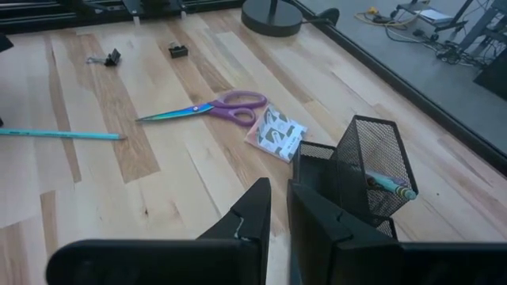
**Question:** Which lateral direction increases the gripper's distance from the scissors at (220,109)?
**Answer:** right

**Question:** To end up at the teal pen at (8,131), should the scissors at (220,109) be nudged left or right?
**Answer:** left

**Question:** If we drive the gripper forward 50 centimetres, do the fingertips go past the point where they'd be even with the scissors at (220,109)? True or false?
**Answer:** true

